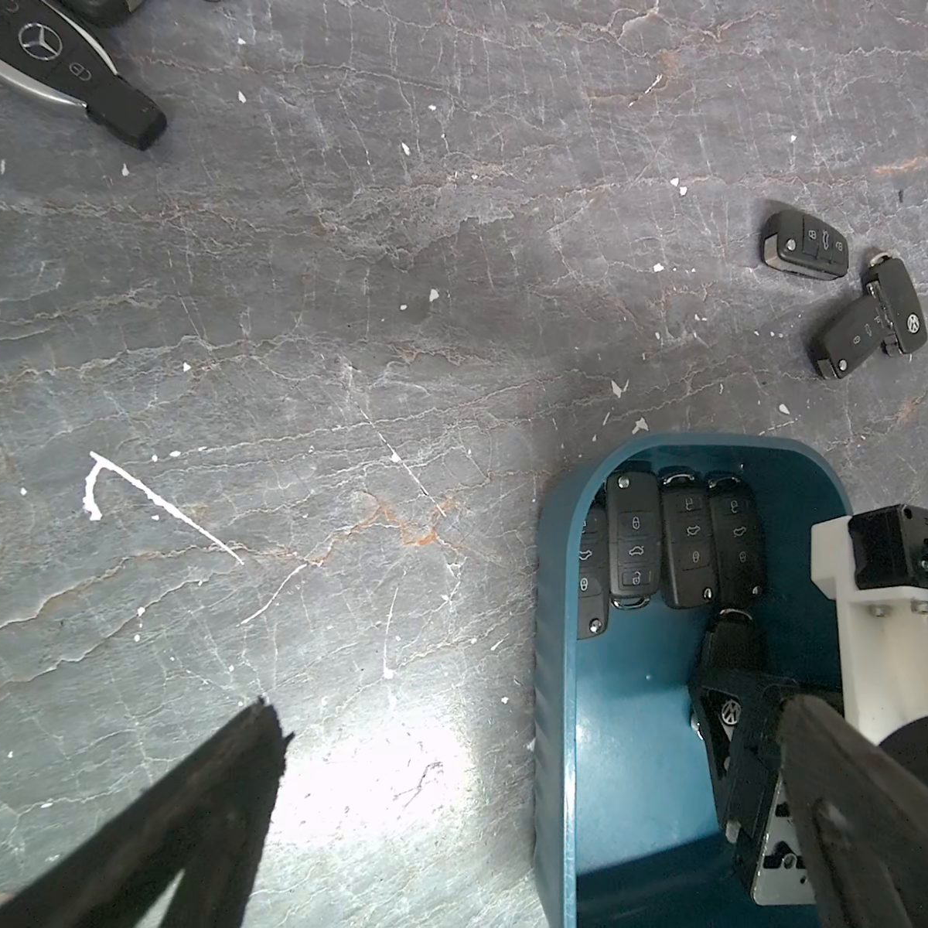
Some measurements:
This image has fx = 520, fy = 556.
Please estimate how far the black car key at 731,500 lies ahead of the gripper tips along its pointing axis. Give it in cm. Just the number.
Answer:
18.8
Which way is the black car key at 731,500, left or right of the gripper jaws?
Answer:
right
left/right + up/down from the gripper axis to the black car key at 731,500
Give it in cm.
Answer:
right: 11.4 and down: 7.2
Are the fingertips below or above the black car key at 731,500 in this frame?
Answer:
below
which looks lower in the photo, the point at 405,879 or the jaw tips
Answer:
the point at 405,879
